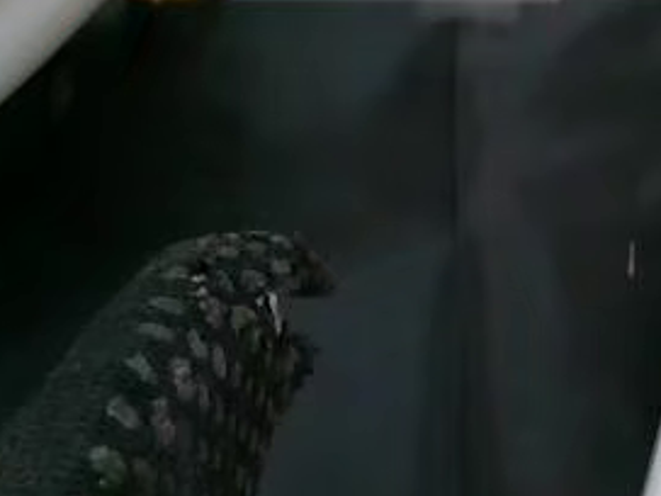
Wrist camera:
Tell me the distance from the camera to the spot at pixel [261, 261]. I need it in mm. Digits only.
94
Depth-wise, which is further back, the spot at pixel [69, 448] or the spot at pixel [414, 13]?
spot at pixel [414, 13]
Depth to the spot at pixel [113, 312], please. I need it in mm. Digits only.
82
Which lies at a shorter distance from the camera: the spot at pixel [253, 246] or the spot at pixel [336, 83]?
spot at pixel [253, 246]
